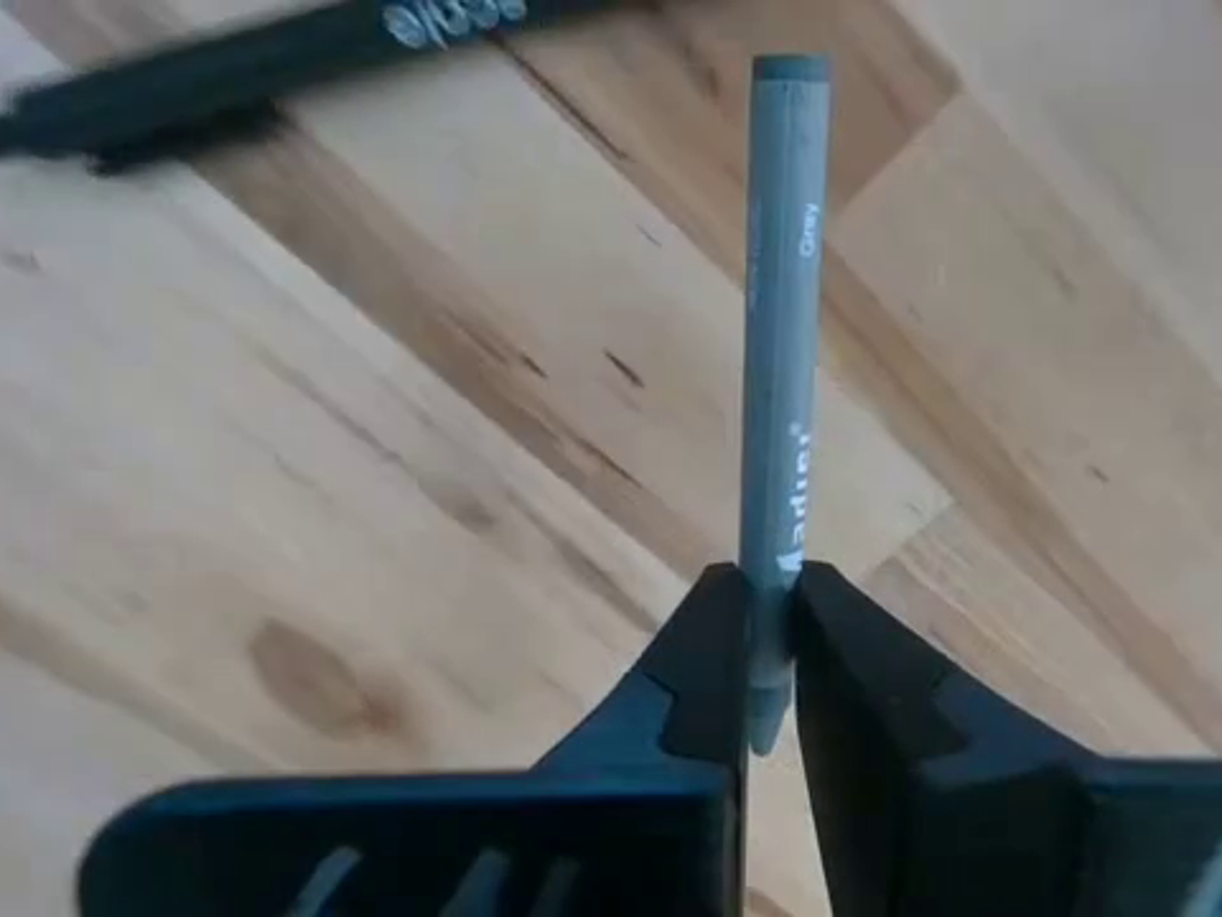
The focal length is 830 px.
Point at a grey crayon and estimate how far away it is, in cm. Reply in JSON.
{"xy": [777, 332], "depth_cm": 9.0}
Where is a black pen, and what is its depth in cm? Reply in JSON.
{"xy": [304, 59], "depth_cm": 11.4}
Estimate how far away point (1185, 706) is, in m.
0.159
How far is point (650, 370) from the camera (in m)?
0.135
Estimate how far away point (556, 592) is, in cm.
15.0
